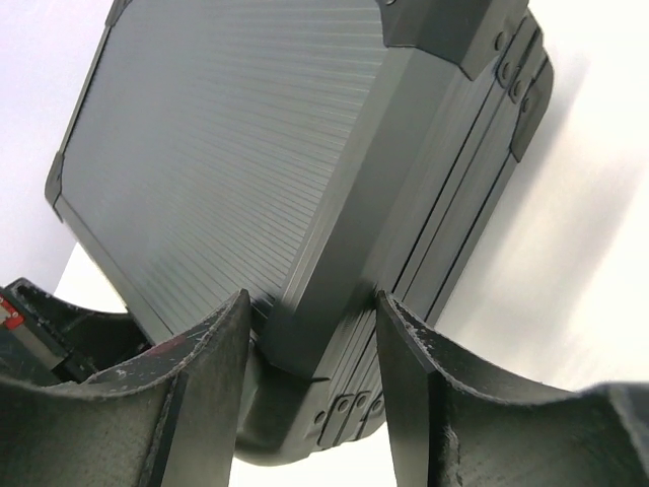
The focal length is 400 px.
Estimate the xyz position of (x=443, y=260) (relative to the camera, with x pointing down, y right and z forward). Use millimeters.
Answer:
(6, 50, 167)

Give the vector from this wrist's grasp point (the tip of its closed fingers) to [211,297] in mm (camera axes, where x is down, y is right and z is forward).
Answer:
(2, -45, 21)

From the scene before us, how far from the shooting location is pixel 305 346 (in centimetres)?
12.8

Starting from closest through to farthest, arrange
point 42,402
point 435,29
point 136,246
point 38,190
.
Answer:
1. point 42,402
2. point 435,29
3. point 136,246
4. point 38,190

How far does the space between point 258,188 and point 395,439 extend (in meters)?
0.106

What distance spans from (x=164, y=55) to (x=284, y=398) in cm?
22.4

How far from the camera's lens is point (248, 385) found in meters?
0.129

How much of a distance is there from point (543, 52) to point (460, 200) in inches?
2.56

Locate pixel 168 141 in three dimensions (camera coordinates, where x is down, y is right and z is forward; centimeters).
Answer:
(-5.9, -8.7, 22.2)

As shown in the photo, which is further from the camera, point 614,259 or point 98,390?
point 614,259

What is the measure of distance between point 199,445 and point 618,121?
20.2 centimetres

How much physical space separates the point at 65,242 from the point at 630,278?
2.187 feet

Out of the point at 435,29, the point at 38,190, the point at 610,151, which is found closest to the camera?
the point at 435,29

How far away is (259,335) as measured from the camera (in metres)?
0.139

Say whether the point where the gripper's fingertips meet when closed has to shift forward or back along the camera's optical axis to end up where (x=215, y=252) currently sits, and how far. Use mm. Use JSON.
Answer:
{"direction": "forward", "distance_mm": 25}

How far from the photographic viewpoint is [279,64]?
6.70 inches

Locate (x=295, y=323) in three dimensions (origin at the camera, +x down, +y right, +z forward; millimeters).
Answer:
(24, -9, 127)

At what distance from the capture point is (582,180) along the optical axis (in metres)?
0.175

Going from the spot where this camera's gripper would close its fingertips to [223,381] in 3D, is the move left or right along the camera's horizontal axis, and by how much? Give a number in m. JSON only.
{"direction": "left", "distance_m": 0.021}

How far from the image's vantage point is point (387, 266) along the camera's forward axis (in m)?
0.134

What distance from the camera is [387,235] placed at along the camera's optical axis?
0.127 m

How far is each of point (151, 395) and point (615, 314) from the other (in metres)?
0.174

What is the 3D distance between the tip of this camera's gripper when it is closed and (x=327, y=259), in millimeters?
29

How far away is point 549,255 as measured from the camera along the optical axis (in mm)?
177

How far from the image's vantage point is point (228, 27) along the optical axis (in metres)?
0.203

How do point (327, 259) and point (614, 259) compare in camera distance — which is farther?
point (614, 259)
